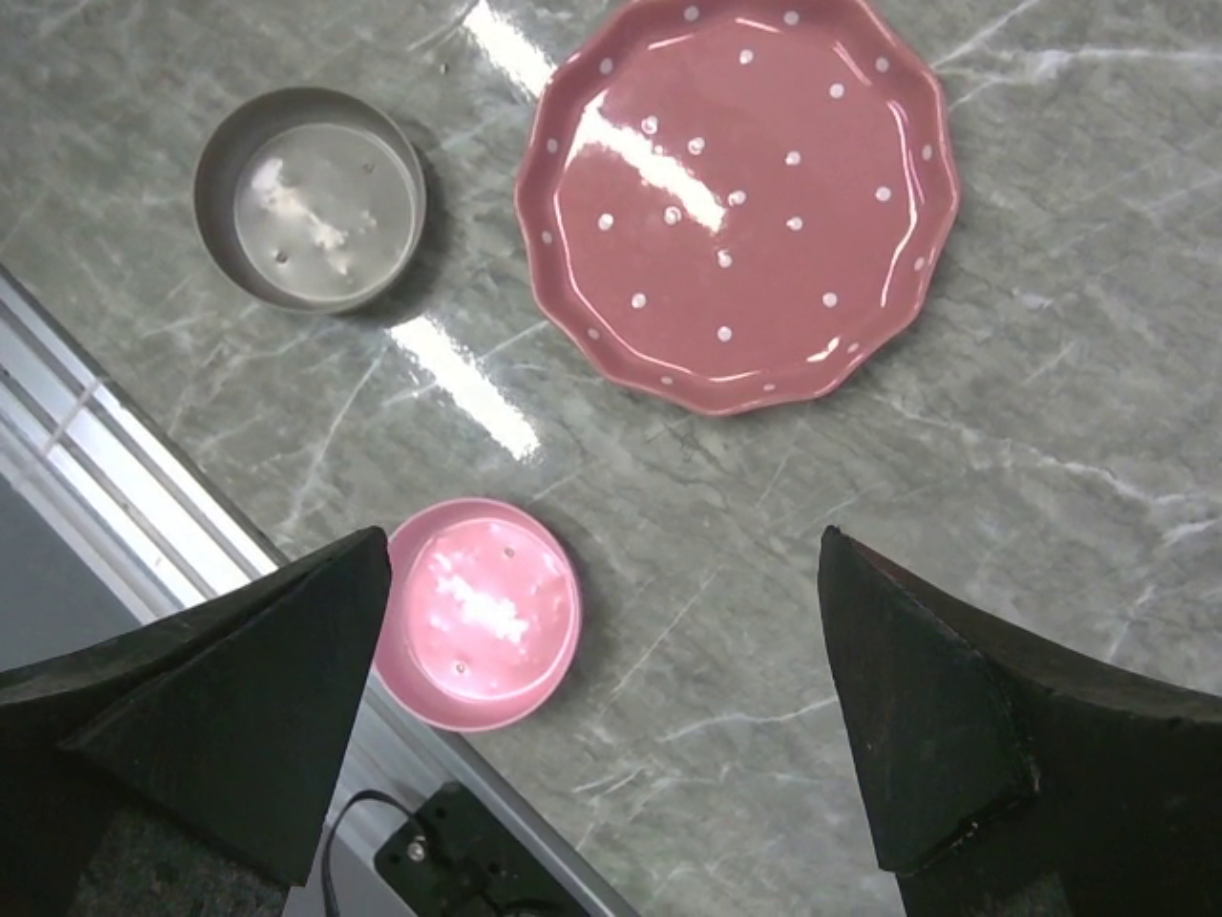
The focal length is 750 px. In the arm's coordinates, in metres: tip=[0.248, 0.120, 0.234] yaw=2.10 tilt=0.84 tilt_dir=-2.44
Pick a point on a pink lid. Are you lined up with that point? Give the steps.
Pink lid: at (484, 612)
Spot straight below the gripper: (706, 467)
Error right in the image ≈ -0.114 m
Error up in the image ≈ -0.076 m
Image right, in the arm's axes = (cos(yaw), sin(yaw)) = (cos(2.10), sin(2.10)) = (-0.505, 0.863)
Image up, in the arm's axes = (-sin(yaw), cos(yaw)) = (-0.863, -0.505)
Move = error right × image right + error up × image up = -0.114 × (-0.505, 0.863) + (-0.076) × (-0.863, -0.505) = (0.123, -0.060) m
Target = tip + move = (0.248, 0.120) + (0.123, -0.060) = (0.371, 0.060) m
Distance to move = √(0.123² + (-0.060)²) = 0.137 m
Lined up (within 0.02 m)? 0.137 ≥ 0.02, so no
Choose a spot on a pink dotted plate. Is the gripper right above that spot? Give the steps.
Pink dotted plate: at (736, 201)
Spot straight below the gripper: (706, 467)
Error right in the image ≈ 0.015 m
Error up in the image ≈ 0.125 m
Image right, in the arm's axes = (cos(yaw), sin(yaw)) = (cos(2.10), sin(2.10)) = (-0.505, 0.863)
Image up, in the arm's axes = (-sin(yaw), cos(yaw)) = (-0.863, -0.505)
Move = error right × image right + error up × image up = 0.015 × (-0.505, 0.863) + 0.125 × (-0.863, -0.505) = (-0.115, -0.050) m
Target = tip + move = (0.248, 0.120) + (-0.115, -0.050) = (0.133, 0.070) m
Distance to move = √((-0.115)² + (-0.050)²) = 0.125 m
Lined up (within 0.02 m)? 0.125 ≥ 0.02, so no
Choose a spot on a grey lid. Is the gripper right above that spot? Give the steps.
Grey lid: at (310, 197)
Spot straight below the gripper: (706, 467)
Error right in the image ≈ -0.203 m
Error up in the image ≈ 0.138 m
Image right, in the arm's axes = (cos(yaw), sin(yaw)) = (cos(2.10), sin(2.10)) = (-0.505, 0.863)
Image up, in the arm's axes = (-sin(yaw), cos(yaw)) = (-0.863, -0.505)
Move = error right × image right + error up × image up = -0.203 × (-0.505, 0.863) + 0.138 × (-0.863, -0.505) = (-0.017, -0.245) m
Target = tip + move = (0.248, 0.120) + (-0.017, -0.245) = (0.231, -0.125) m
Distance to move = √((-0.017)² + (-0.245)²) = 0.246 m
Lined up (within 0.02 m)? 0.246 ≥ 0.02, so no
